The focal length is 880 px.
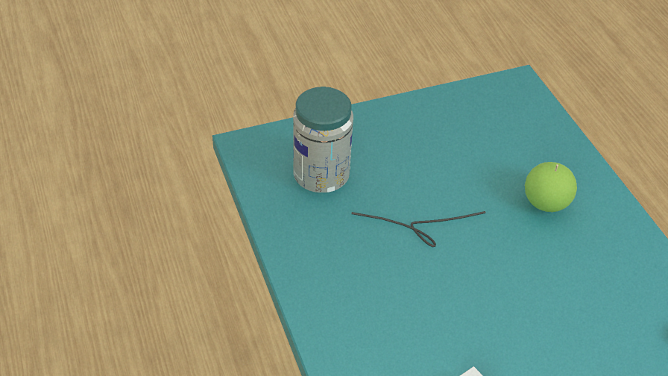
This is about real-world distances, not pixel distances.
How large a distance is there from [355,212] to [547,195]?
0.248 meters

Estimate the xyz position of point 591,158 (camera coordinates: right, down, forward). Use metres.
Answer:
(0.363, -0.041, 1.246)

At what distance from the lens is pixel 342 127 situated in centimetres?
110.8

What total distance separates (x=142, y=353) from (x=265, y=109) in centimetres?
85.7

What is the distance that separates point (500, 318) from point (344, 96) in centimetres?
33.6

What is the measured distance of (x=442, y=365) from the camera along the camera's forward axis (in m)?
1.009

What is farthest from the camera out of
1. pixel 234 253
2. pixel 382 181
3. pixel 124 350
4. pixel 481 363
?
pixel 234 253

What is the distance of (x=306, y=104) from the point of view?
111.1cm

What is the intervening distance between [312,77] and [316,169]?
5.075ft

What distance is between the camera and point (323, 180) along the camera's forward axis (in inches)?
45.62

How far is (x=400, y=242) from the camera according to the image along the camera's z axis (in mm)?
1131

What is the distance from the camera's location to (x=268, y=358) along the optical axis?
6.544ft

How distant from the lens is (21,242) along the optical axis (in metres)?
2.196

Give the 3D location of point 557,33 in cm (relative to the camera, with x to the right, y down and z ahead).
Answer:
(72.0, -49.9, 285.1)

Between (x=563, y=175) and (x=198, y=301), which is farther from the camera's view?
(x=198, y=301)

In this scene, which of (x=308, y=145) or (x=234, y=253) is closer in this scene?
(x=308, y=145)

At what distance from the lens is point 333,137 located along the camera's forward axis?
110.5 cm
